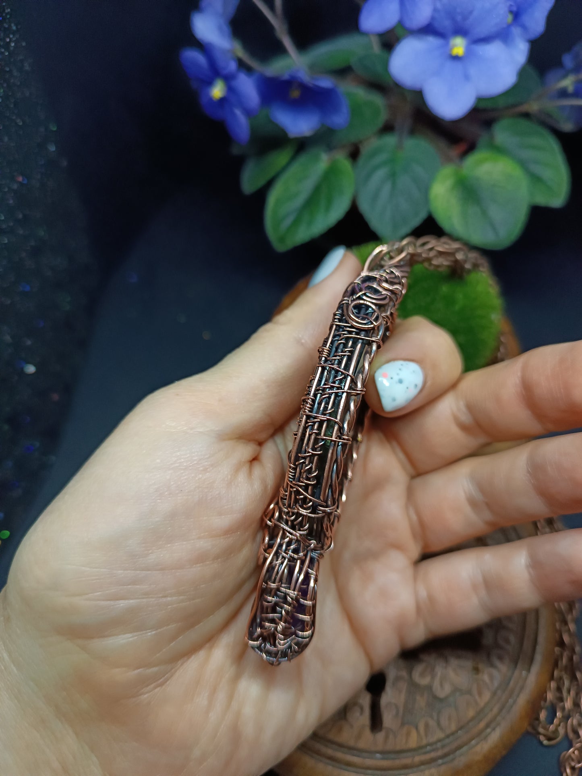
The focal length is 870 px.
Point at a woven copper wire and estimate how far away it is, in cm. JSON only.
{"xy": [334, 441], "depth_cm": 21.1}
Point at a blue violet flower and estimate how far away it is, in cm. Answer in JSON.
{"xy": [222, 88], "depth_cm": 26.9}
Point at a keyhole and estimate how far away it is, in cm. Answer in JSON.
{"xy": [375, 699], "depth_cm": 25.3}
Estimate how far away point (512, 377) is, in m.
0.23
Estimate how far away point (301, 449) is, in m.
0.21
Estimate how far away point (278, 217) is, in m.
0.28
